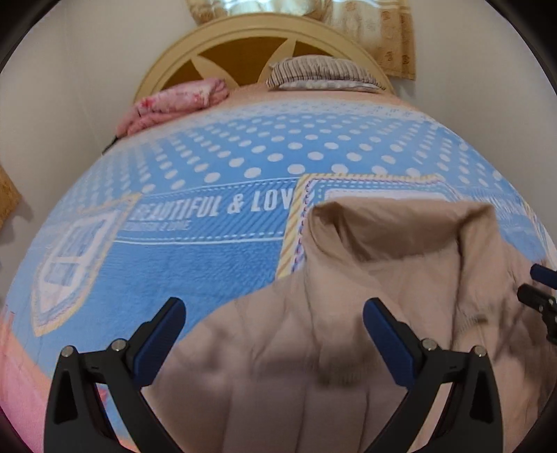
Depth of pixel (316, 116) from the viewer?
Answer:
Approximately 21.7 inches
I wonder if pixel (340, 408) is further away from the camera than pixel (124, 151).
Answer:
No
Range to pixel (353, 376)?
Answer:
Approximately 4.7 inches
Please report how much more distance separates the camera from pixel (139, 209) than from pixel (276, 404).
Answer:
Approximately 8.4 inches
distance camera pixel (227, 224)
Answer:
Approximately 11.0 inches
